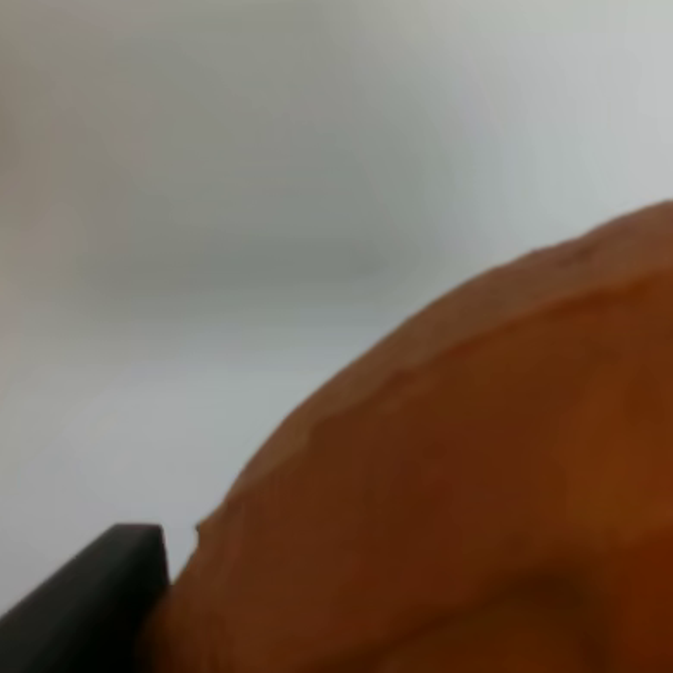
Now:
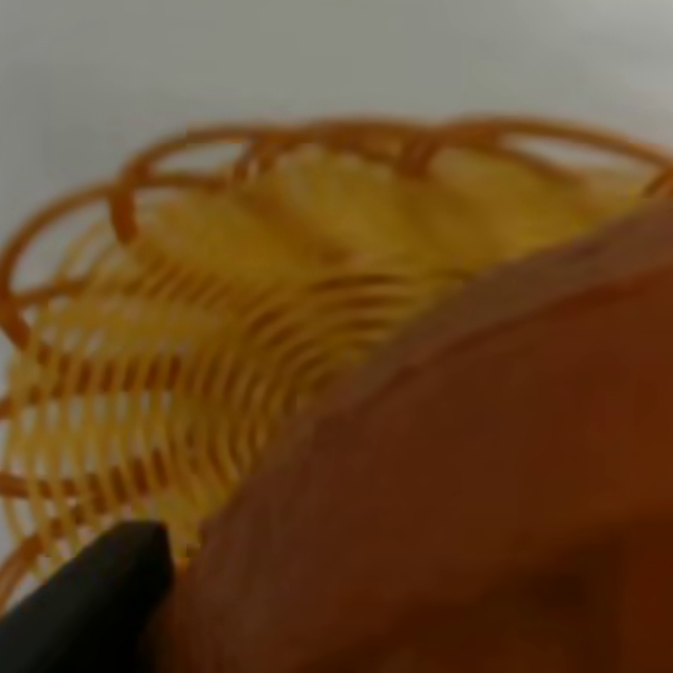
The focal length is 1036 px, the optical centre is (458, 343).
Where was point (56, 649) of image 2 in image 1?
on the gripper
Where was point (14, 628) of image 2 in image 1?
on the gripper
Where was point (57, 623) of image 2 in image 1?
on the gripper
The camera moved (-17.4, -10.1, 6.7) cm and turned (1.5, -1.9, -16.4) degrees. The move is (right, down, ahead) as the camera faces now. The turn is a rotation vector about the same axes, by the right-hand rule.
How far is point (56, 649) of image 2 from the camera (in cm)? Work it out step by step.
Same point in image 1: it moves with the camera, so can't triangulate
Depth by eye: about 10.1 cm
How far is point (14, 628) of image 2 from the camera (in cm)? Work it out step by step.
Same point in image 1: it moves with the camera, so can't triangulate
Depth by eye: about 10.3 cm
